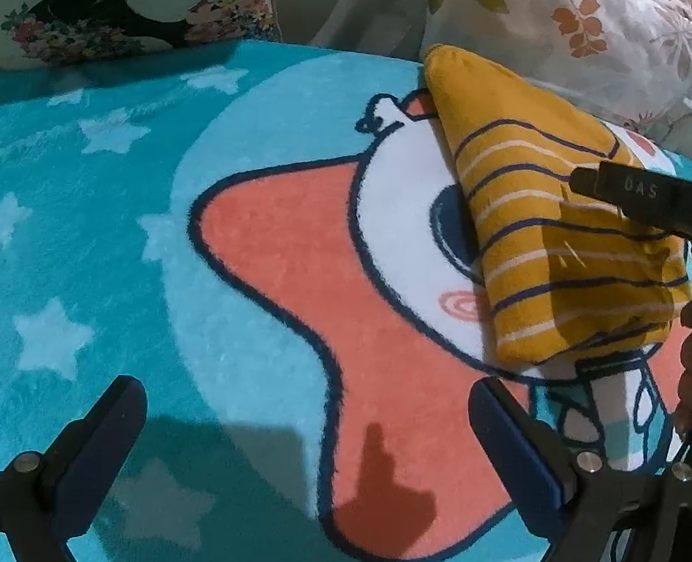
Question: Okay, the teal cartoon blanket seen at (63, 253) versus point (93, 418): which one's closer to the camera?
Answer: Point (93, 418) is closer.

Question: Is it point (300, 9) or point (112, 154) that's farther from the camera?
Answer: Point (300, 9), I'd say.

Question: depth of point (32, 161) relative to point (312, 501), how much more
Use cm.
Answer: 4.5 cm more distance.

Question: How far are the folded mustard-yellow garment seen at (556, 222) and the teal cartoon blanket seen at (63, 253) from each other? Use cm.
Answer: The distance is about 31.8 cm.

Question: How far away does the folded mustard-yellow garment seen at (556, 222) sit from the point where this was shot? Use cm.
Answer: 21.8 cm or so.

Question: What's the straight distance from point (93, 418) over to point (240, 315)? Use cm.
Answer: roughly 13.4 cm

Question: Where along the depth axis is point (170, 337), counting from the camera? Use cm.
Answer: It's roughly 19.6 cm from the lens.

